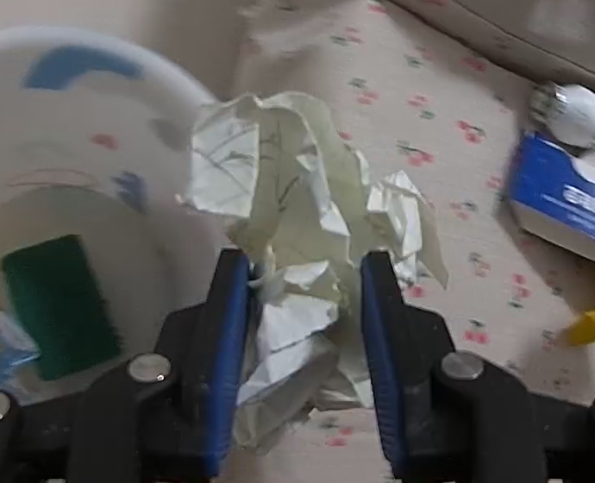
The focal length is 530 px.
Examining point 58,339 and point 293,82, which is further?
point 58,339

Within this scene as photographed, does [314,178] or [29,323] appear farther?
[29,323]

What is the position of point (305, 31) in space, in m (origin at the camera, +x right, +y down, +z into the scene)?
(0.004, -0.113, 0.270)

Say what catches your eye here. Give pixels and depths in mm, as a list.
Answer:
- crumpled white paper (298, 198): 125 mm
- green sponge (53, 306): 308 mm
- blue tissue box (579, 211): 259 mm

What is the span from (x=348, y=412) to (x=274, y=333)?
4.39 inches

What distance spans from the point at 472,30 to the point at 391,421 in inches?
10.09

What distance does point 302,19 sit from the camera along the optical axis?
27.7 cm

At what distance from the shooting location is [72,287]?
0.315m

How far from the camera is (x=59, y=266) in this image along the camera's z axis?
31.5 cm

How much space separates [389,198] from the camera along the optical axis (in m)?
0.136

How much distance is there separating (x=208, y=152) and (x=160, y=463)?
0.078 m

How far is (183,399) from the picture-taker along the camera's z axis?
0.250 ft

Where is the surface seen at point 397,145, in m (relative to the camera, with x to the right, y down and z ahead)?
(0.049, -0.046, 0.251)

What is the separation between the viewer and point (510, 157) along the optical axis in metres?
0.286

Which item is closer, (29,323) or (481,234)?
(481,234)

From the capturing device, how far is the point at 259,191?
126 millimetres

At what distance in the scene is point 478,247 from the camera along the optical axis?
259 millimetres
